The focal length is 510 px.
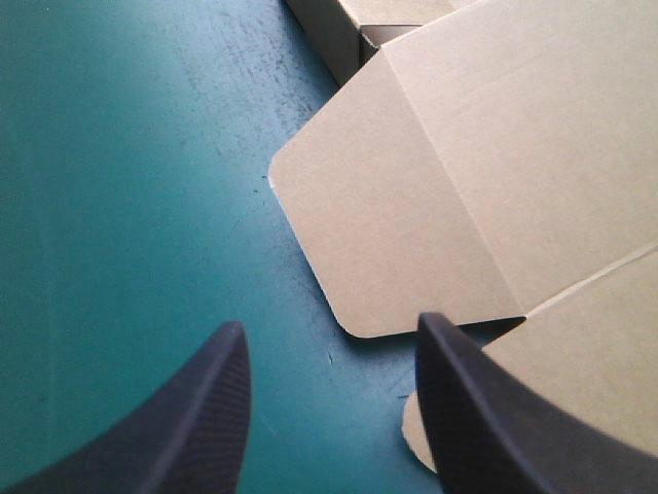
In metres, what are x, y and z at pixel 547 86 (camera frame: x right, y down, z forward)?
(0.133, -0.081, 0.307)

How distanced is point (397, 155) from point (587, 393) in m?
0.167

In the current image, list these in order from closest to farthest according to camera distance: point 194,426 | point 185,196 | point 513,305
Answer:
1. point 194,426
2. point 513,305
3. point 185,196

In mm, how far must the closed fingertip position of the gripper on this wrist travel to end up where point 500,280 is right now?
192

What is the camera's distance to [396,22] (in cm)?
32.3

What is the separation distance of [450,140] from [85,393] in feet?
0.944

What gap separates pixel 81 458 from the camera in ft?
0.226

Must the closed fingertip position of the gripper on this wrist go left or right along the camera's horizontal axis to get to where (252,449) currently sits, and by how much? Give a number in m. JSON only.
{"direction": "left", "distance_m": 0.046}

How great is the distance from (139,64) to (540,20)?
33.5 centimetres

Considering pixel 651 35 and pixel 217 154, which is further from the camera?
pixel 217 154

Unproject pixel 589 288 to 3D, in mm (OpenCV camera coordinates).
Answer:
(150, 38, 292)

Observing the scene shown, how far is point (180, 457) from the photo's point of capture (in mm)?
71

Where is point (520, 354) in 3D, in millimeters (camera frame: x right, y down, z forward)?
(111, 75, 290)

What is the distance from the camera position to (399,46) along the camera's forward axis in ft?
1.002

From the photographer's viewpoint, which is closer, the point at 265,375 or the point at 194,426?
the point at 194,426

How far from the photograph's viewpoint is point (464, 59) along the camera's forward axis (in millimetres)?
307

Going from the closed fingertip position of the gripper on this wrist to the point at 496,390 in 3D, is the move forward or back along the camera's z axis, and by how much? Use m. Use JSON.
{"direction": "back", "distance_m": 0.037}

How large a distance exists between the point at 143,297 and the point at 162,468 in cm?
32.2

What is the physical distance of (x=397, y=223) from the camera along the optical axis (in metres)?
0.299

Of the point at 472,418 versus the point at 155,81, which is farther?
the point at 155,81

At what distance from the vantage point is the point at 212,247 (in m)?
0.378

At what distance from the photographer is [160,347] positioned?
0.350 m

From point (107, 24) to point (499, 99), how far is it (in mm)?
381

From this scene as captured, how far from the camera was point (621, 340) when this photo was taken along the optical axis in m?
0.284

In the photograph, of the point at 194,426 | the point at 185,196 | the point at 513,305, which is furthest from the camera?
the point at 185,196

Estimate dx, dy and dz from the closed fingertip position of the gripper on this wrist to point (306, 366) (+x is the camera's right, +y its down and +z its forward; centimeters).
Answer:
(-1.3, 6.4, 21.4)

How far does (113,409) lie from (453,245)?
0.243 meters
